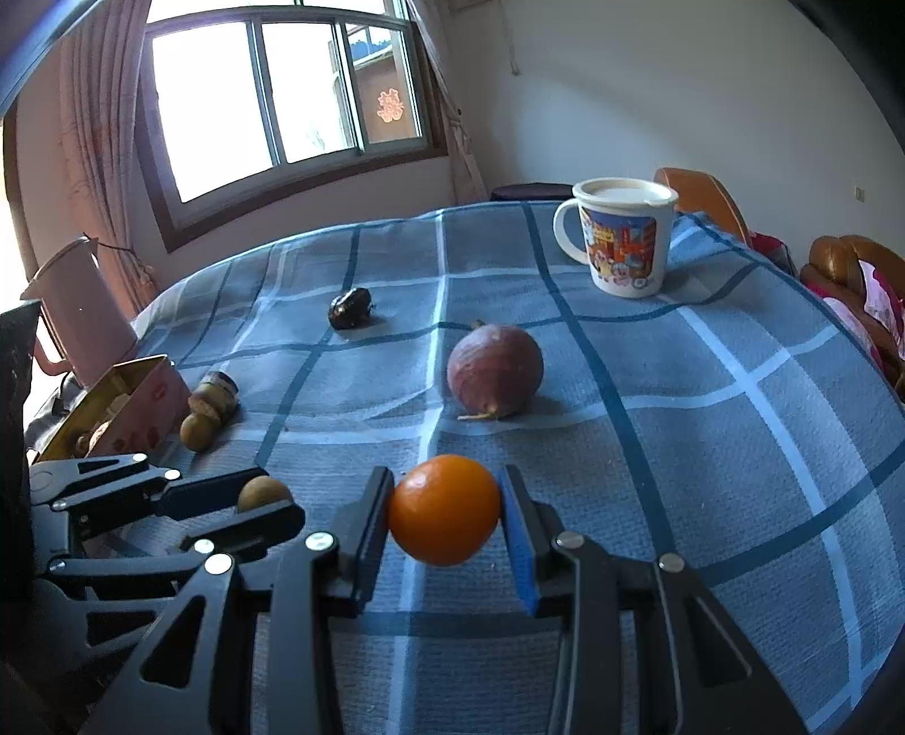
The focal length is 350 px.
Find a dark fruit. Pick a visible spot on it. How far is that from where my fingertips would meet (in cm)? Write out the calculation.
Where the fingertips would meet: pixel (444, 482), depth ≈ 12.9 cm
Dark fruit: pixel (495, 368), depth ≈ 16.1 cm
Ahead = object depth - fingertip depth = 16.1 - 12.9 = 3.2 cm
Right of the fingertips ≈ 2.4 cm
Down from the fingertips ≈ -4.5 cm
Distance = √(ahead² + right² + down²) = √(3.2² + 2.4² + (-4.5)²) = 6.0 cm
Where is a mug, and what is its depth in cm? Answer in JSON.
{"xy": [626, 215], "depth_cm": 22.1}
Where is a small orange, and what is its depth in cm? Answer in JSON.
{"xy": [444, 506], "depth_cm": 9.9}
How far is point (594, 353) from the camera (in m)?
0.215
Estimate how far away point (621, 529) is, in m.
0.121
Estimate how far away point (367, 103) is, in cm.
148.3
